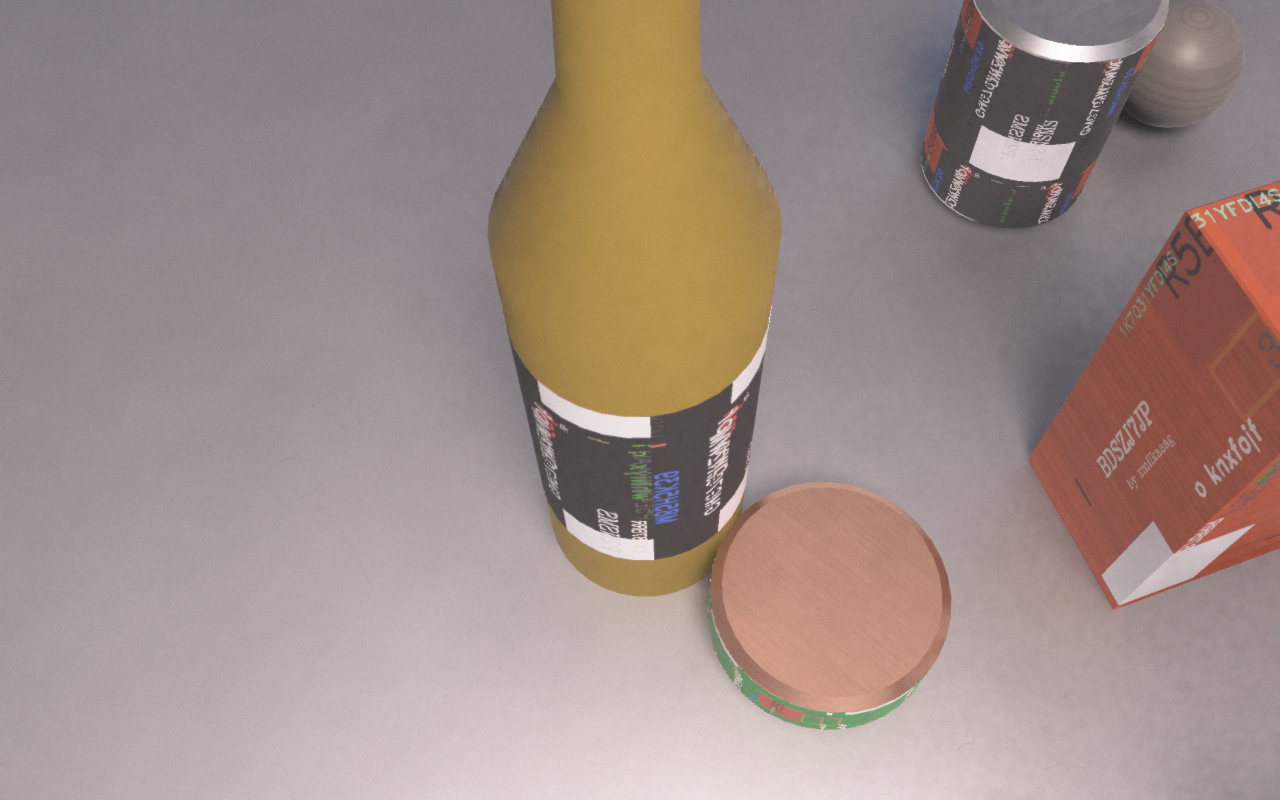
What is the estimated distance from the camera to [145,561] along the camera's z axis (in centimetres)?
46.2

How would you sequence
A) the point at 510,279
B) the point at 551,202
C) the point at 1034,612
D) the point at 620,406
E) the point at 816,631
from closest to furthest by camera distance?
the point at 551,202
the point at 510,279
the point at 620,406
the point at 816,631
the point at 1034,612

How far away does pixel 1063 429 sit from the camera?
43.8cm

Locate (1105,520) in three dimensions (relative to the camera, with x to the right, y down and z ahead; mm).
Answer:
(169, 44, 428)

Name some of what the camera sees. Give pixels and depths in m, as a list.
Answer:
- ball (1188, 66): 0.509 m

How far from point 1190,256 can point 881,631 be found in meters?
0.158

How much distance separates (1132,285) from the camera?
513 mm

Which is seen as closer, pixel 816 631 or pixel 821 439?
pixel 816 631

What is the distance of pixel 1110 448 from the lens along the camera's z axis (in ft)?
1.343

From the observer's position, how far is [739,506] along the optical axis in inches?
16.96

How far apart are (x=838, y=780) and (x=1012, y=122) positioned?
26.2 cm

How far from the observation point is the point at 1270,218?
0.327 meters

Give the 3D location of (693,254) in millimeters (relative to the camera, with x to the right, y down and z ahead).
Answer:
(12, -34, 274)

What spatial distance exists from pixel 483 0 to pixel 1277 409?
1.415ft

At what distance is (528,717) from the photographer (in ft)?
1.413

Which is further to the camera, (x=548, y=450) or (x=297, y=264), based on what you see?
(x=297, y=264)

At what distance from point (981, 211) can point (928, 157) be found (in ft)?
0.114

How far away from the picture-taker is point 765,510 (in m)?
0.429
